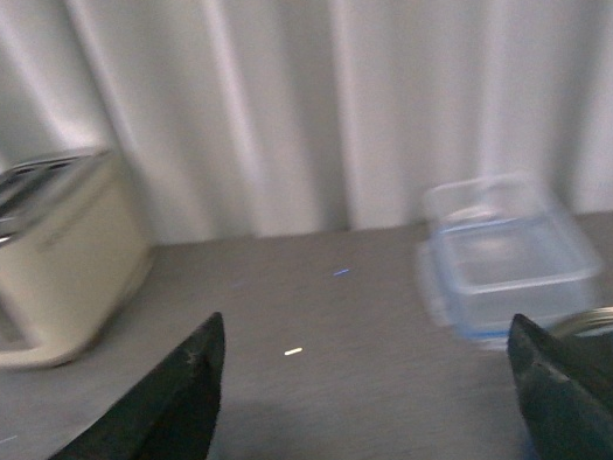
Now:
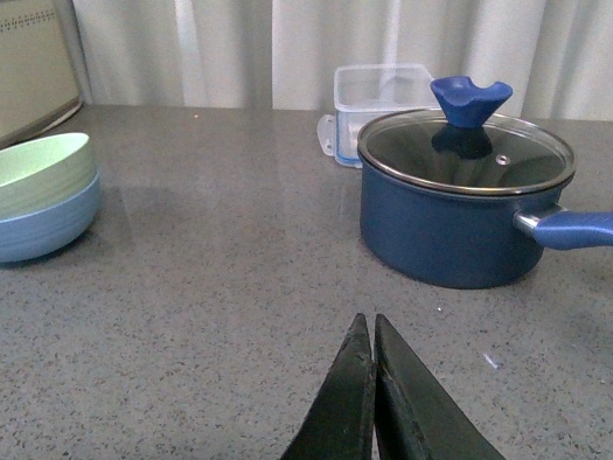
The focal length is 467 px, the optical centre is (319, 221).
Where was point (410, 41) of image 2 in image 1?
[510, 146]
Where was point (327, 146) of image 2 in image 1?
[437, 308]
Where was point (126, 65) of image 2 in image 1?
[193, 205]
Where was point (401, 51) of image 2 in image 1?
[500, 158]
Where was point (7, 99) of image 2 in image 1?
[85, 294]
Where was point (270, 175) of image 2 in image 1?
[383, 365]
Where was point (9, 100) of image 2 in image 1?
[88, 294]
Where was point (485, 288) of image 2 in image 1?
out of view
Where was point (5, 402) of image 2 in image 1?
out of view
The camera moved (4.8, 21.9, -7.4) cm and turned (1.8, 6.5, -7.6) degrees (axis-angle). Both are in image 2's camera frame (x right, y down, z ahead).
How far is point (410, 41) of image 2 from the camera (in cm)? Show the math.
Same point in image 1: (510, 146)
Lens distortion: small
Corrected for the turn = (510, 146) rotated by (-1.8, -6.5, 7.6) degrees = (457, 185)
Parallax in y = 185 - 41 = 144 px
Pixels from centre = 185 - 221 = -36 px
Depth = (focal length * move down - pixels from centre * move ahead) / parallax = (467 * 21.9 - (-36) * (-7.4)) / 144 = (10227.3 - 266.4) / 144 = 9960.9 / 144 = 69.2 cm
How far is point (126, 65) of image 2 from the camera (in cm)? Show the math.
Same point in image 1: (193, 205)
Lens distortion: small
Corrected for the turn = (193, 205) rotated by (-1.8, -6.5, 7.6) degrees = (137, 199)
Parallax in y = 199 - 65 = 134 px
Pixels from centre = 199 - 221 = -22 px
Depth = (focal length * move down - pixels from centre * move ahead) / parallax = (467 * 21.9 - (-22) * (-7.4)) / 134 = (10227.3 - 162.8) / 134 = 10064.5 / 134 = 75.1 cm
